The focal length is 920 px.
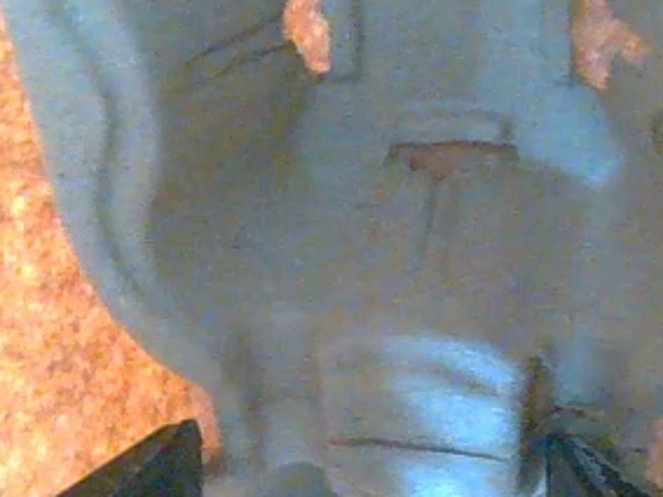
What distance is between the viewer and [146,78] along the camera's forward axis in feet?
0.381

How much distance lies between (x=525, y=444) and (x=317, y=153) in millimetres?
54

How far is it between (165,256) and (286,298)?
0.060 ft

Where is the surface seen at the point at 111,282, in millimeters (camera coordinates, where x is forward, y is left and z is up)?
(128, 30, -5)

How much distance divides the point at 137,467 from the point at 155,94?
47 millimetres

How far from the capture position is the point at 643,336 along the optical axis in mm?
123

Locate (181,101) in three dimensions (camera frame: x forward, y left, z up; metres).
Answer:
(0.122, 0.019, 0.019)

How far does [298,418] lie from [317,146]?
42mm

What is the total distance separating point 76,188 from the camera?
121 millimetres

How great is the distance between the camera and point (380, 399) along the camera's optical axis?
0.422ft

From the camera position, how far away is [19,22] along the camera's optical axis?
112 millimetres

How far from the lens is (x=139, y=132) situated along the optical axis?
118 millimetres

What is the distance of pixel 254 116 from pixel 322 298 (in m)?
0.028

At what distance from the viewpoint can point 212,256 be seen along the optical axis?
0.134 metres

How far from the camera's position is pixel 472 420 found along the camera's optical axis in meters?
0.127

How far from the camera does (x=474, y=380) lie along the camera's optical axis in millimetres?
124

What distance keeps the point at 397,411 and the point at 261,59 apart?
0.053 meters

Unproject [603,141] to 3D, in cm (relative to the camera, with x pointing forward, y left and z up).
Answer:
(13.5, -4.1, 1.6)
